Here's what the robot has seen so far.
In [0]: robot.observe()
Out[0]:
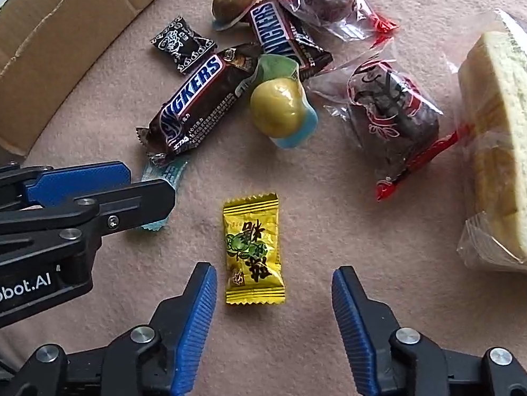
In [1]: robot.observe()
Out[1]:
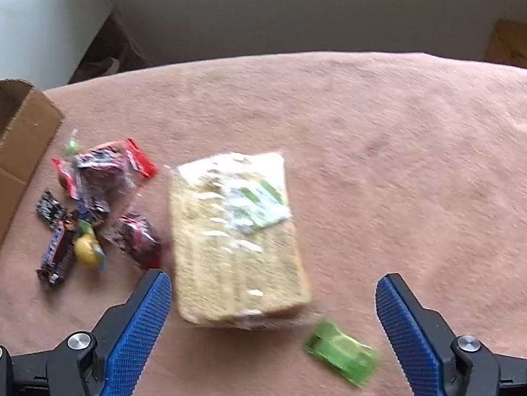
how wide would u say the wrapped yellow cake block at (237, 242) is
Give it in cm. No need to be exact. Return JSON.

{"answer_cm": 7}

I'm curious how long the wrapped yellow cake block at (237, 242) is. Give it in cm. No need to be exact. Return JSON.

{"answer_cm": 11}

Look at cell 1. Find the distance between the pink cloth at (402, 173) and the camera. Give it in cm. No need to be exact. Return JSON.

{"answer_cm": 22}

